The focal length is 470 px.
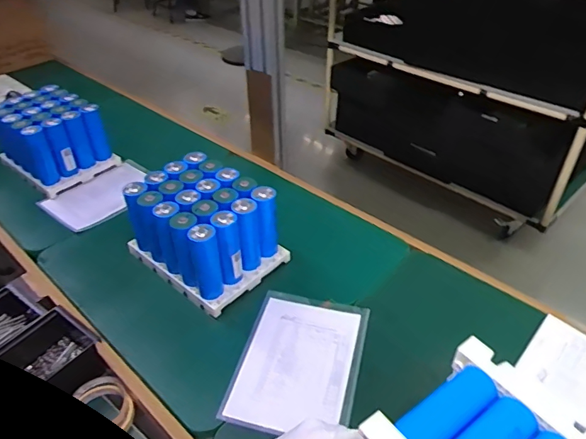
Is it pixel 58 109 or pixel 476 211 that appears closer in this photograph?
pixel 58 109

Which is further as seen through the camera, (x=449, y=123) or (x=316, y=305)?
(x=449, y=123)

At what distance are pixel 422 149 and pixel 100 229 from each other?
173.5cm

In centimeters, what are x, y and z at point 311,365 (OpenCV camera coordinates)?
(2.6, 21.0, 68.2)

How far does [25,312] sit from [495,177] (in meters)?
1.94

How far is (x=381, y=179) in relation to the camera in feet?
8.78

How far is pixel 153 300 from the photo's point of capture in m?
0.79

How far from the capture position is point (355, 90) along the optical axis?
2.46m

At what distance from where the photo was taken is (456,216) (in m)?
2.37

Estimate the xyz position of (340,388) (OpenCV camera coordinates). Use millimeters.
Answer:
(64, 230, 648)

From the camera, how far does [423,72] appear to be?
2.21 m

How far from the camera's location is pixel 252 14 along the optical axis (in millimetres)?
912

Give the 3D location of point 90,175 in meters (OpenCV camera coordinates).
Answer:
(-0.462, -0.101, 1.075)

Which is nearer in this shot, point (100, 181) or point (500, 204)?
point (100, 181)

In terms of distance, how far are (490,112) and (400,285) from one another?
4.709 feet

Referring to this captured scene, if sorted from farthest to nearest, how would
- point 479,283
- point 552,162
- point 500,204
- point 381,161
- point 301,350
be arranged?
point 381,161 → point 500,204 → point 552,162 → point 479,283 → point 301,350

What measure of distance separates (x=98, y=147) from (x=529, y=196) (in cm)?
172.1

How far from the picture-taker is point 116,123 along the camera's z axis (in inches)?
50.79

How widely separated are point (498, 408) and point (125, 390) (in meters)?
0.51

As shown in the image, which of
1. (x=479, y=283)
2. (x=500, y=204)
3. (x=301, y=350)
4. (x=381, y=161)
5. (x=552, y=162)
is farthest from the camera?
(x=381, y=161)

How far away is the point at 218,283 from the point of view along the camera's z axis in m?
0.74

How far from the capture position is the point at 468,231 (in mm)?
2325

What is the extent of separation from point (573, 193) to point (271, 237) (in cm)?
193.8
